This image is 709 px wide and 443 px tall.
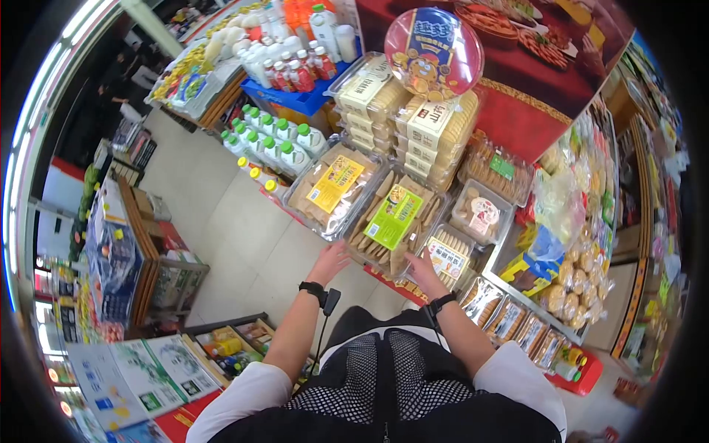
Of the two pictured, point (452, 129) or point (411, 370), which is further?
point (452, 129)

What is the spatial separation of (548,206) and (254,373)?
832mm

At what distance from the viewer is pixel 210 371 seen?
2.259ft

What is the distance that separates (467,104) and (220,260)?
6.533ft

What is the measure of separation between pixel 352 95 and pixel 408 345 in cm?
62.6

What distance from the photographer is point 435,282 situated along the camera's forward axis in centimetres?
53.1

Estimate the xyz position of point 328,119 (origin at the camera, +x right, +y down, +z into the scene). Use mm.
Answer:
(-92, -451, 912)

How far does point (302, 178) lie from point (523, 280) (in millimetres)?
869

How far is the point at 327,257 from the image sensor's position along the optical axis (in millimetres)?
599

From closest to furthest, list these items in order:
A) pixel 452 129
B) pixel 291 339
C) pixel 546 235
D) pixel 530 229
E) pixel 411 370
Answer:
pixel 411 370
pixel 291 339
pixel 452 129
pixel 546 235
pixel 530 229

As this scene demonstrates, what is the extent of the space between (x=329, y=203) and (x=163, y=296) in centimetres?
176.6

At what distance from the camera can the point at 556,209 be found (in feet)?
1.503

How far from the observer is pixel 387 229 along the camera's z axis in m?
0.687

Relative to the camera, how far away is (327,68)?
64.6cm

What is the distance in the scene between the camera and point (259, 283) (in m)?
1.599

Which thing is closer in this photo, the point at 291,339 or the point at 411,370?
the point at 411,370

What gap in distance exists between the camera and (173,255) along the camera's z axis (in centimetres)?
150.1

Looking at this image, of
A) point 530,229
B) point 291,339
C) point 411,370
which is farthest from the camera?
point 530,229

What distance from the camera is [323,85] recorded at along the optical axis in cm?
70.0

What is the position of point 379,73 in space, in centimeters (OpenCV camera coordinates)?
(8.8, -43.6, 55.2)

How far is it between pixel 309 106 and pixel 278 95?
172mm

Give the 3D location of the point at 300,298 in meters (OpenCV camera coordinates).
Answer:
(-0.116, 0.179, 0.511)
